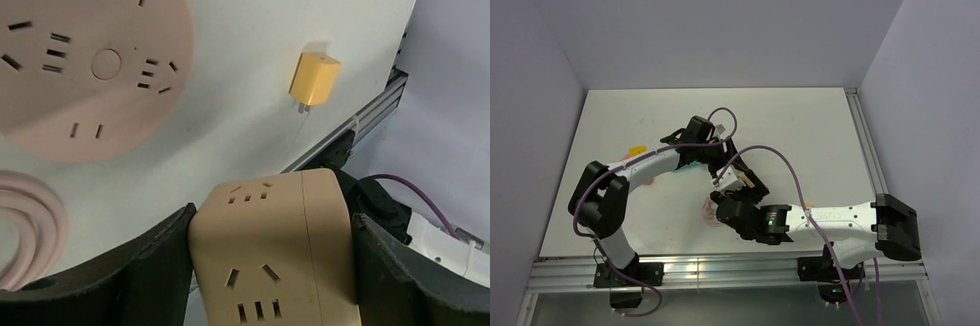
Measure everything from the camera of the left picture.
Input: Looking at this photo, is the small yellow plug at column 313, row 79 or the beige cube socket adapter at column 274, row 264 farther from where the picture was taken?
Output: The small yellow plug.
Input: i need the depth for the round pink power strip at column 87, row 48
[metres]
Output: About 0.154 m.
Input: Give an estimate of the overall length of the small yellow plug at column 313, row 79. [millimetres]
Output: About 62 mm.
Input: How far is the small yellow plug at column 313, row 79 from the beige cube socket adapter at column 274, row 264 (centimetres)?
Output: About 25.1 cm.
